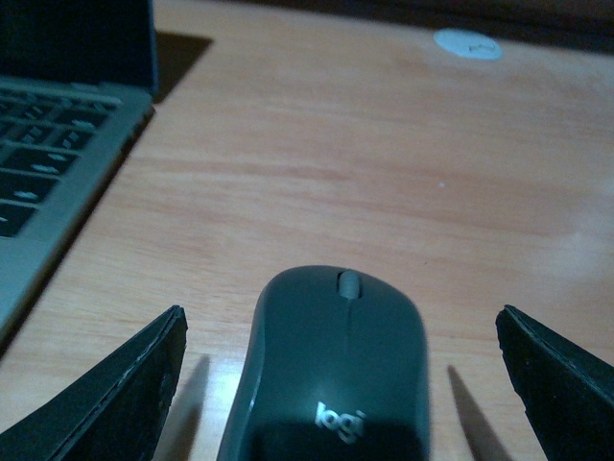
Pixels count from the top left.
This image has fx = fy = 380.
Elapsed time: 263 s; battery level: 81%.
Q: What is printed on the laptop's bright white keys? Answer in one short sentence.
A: The laptop's keys are black, not white.
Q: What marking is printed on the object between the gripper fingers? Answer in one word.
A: logi
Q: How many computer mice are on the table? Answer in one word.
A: One
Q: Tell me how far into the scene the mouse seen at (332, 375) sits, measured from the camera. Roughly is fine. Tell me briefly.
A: The camera is separated from the mouse seen at (332, 375) by 10 cm.
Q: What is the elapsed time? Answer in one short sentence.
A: The elapsed time is 263 s.
